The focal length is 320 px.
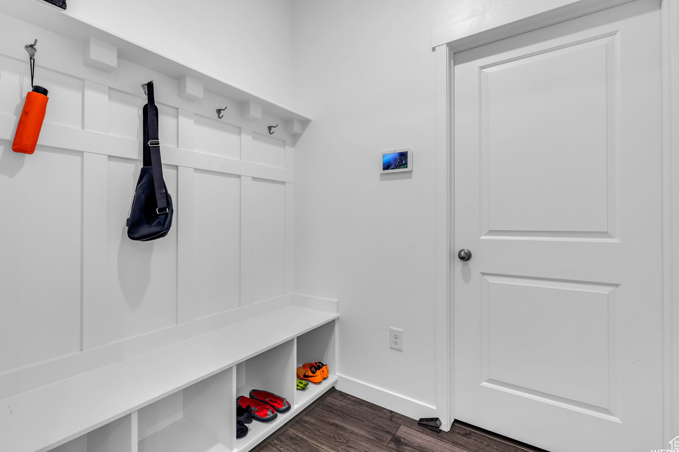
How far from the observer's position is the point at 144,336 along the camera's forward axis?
1440 mm

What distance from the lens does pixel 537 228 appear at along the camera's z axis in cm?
151

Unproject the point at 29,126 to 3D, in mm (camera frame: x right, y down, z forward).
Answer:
(-1049, -336, 1070)

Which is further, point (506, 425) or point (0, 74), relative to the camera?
point (506, 425)

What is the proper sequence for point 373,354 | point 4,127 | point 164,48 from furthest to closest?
1. point 373,354
2. point 164,48
3. point 4,127

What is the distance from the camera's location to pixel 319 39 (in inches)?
85.2

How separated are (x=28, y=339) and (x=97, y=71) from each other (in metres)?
1.06

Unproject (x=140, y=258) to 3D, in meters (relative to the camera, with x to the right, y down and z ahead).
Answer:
(-0.91, 0.15, 1.45)

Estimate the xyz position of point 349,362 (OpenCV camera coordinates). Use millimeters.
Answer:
(61, 858, 2017)

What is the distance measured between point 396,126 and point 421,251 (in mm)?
728

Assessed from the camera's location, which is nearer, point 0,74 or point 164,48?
point 0,74

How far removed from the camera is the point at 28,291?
1150 millimetres

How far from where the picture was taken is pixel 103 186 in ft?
4.32

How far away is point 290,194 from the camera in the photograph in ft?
7.36

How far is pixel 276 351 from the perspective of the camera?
180 centimetres

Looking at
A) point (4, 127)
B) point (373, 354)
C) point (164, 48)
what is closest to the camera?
point (4, 127)

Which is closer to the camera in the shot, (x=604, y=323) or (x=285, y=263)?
(x=604, y=323)

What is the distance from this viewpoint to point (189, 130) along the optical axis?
162 cm

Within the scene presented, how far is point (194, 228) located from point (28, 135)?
28.6 inches

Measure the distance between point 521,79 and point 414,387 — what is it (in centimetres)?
168

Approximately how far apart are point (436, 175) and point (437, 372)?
1033mm

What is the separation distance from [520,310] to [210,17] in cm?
227

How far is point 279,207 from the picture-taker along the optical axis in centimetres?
216
